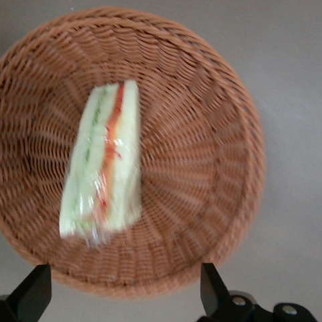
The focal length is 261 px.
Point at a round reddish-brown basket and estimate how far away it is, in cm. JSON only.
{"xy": [204, 127], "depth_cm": 28.0}
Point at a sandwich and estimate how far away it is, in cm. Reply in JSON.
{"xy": [105, 167], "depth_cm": 21.3}
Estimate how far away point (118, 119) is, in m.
0.229
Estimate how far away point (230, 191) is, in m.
0.274
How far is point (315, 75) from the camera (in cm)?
27.2
